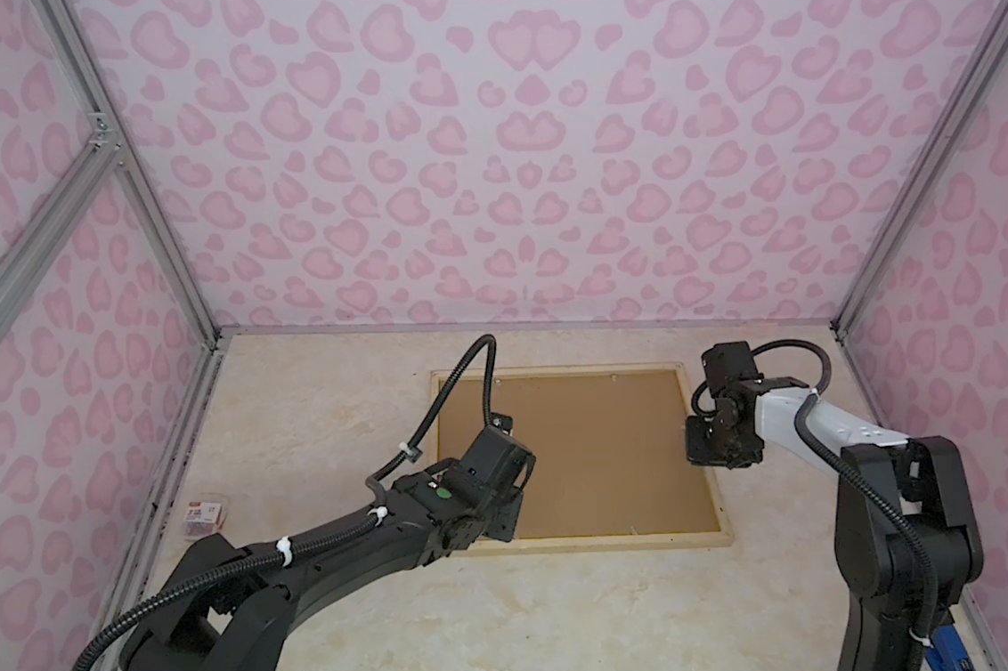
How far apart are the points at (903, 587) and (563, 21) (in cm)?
75.9
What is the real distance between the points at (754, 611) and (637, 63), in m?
0.76
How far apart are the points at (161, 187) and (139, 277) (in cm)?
14.5
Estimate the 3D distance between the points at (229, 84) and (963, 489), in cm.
97.7
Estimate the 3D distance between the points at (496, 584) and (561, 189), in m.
0.61
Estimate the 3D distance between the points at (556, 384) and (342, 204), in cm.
45.8
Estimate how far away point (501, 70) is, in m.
0.92
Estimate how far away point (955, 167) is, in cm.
97.2
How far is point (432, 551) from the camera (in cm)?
62.5
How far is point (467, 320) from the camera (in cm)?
125.2
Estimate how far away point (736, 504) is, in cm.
98.8
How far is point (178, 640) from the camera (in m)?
0.47
